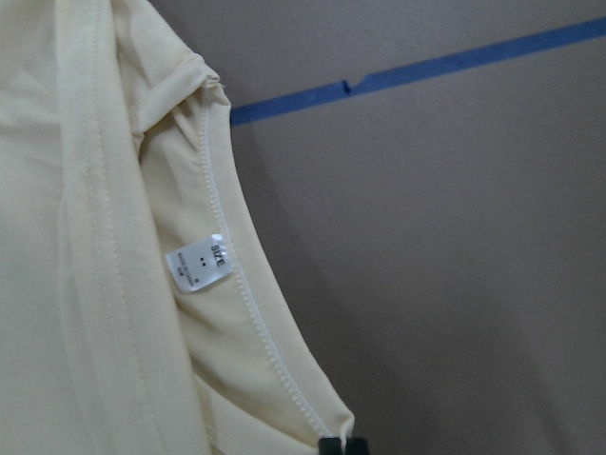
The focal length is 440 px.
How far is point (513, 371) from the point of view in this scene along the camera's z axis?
197 millimetres

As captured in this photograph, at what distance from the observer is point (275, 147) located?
23.0cm

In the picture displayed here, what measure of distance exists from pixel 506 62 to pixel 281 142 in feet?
0.403

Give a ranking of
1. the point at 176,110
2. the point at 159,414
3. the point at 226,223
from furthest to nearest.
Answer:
the point at 176,110
the point at 226,223
the point at 159,414

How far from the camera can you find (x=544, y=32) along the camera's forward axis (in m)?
0.225

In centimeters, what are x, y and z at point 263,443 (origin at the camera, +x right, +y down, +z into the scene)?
(-1.6, 8.6, 17.5)

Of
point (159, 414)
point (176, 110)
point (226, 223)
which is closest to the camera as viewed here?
point (159, 414)

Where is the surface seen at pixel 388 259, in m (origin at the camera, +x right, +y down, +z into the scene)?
(0.041, 0.015, 0.213)

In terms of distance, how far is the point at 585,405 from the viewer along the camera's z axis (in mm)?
190

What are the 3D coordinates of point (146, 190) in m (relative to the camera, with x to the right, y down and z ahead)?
(-0.077, -0.018, 0.219)

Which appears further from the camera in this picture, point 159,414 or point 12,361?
point 12,361

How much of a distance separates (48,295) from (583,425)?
254 millimetres

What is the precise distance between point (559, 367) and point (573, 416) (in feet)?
0.067

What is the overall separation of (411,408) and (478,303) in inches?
2.26

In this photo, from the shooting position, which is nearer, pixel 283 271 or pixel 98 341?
pixel 98 341

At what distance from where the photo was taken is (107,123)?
8.43 inches

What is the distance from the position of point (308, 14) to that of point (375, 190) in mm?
107

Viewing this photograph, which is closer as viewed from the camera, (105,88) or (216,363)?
(216,363)

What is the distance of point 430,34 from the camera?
232 mm

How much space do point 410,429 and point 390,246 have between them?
83mm

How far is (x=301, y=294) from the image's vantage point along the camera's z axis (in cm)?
21.3

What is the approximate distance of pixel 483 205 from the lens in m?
0.213

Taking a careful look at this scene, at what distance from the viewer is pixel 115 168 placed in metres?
0.208
